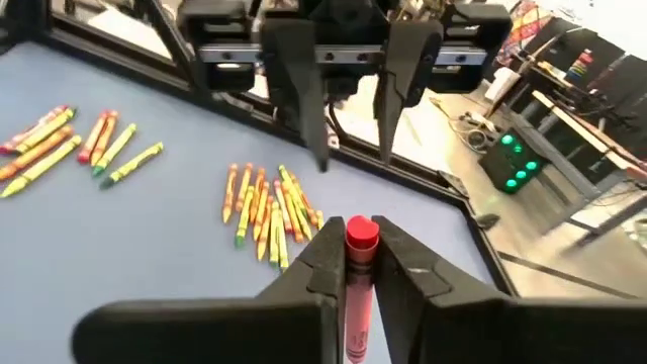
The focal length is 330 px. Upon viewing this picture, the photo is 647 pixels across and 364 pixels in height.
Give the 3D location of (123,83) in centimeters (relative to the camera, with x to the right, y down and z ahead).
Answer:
(-27.1, -13.1, 44.5)

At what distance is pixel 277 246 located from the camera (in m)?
0.357

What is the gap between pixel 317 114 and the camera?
0.536 ft

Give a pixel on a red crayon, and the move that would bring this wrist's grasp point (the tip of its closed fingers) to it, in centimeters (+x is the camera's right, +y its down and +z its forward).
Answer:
[356, 275], offset (-0.1, 0.9, -1.4)

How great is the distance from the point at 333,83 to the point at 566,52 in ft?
14.283

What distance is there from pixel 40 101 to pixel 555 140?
12.836 ft

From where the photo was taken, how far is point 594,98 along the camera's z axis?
10.981ft

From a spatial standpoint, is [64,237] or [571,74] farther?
[571,74]

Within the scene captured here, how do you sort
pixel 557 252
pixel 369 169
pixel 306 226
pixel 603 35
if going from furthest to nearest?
1. pixel 603 35
2. pixel 557 252
3. pixel 369 169
4. pixel 306 226

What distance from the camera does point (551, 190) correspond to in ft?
10.342

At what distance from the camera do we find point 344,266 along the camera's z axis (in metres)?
0.089

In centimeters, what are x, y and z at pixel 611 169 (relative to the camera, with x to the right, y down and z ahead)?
(233.8, -8.0, 262.8)

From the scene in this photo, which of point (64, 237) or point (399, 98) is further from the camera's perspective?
point (64, 237)

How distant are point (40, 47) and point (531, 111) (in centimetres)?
399.7

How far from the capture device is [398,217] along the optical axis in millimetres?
519

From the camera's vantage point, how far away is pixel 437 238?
1.727 feet

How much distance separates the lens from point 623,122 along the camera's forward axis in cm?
320.5

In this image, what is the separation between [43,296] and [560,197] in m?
3.711
